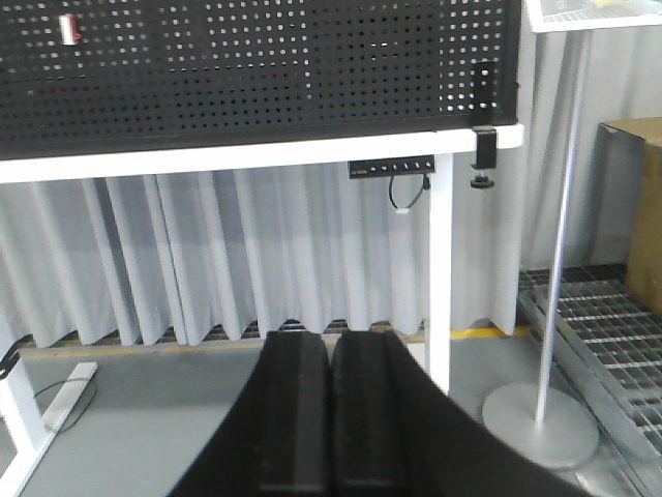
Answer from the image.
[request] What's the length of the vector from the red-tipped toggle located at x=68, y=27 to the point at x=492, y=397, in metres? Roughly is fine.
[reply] 1.3 metres
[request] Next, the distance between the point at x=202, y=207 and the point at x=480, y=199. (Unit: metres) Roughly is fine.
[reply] 0.9 metres
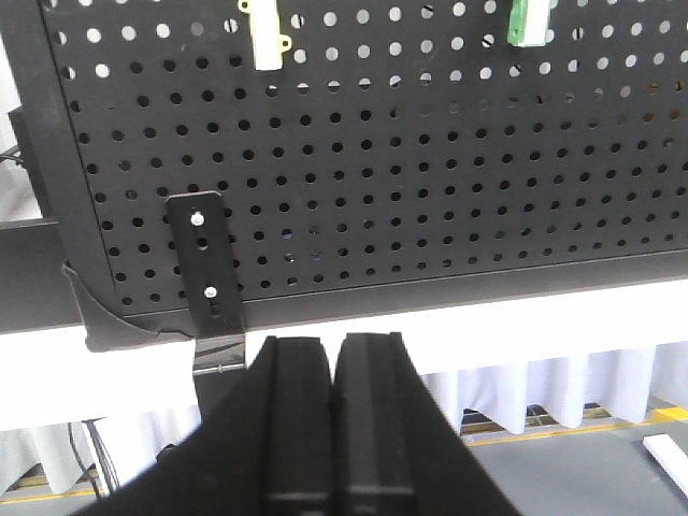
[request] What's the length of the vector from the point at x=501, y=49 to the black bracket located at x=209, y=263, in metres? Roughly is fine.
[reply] 0.2 metres
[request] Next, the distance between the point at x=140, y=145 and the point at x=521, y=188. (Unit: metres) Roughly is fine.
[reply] 0.2 metres
